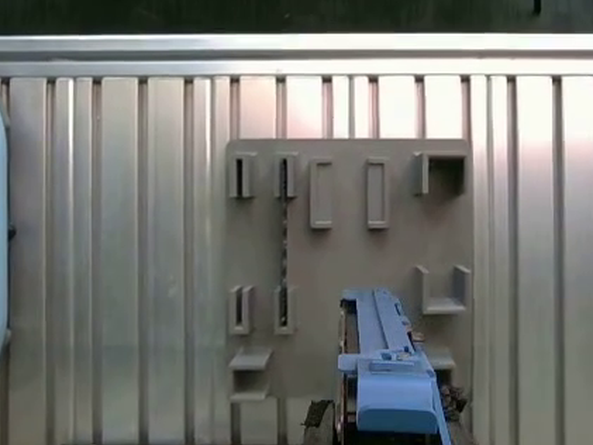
Tell me how far into the scene the fixture plate at pixel column 350, row 257 sits, measured from the camera. Answer in inches. Round it.

18

